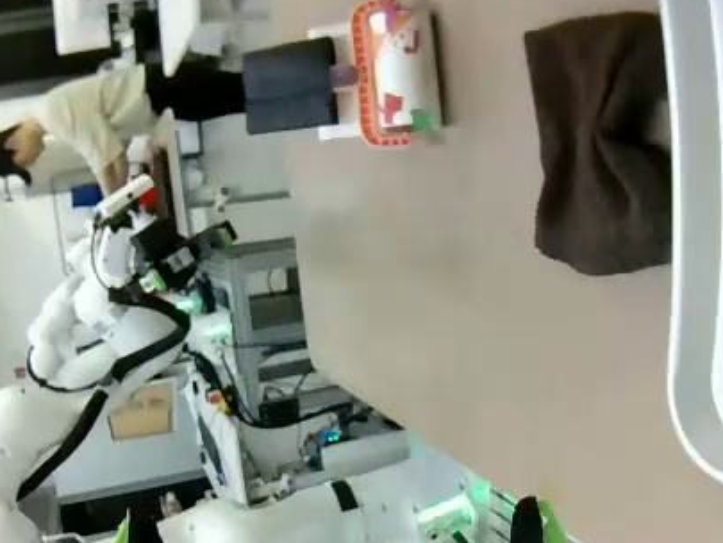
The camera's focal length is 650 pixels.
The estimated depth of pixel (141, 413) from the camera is three hundred sixteen centimetres.
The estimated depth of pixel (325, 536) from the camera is eighty-one centimetres.
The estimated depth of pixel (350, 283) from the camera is eighty-five centimetres.
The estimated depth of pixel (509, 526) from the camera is eighty-one centimetres.
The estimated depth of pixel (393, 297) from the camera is seventy-three centimetres.
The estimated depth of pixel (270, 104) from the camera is fifty-nine centimetres.
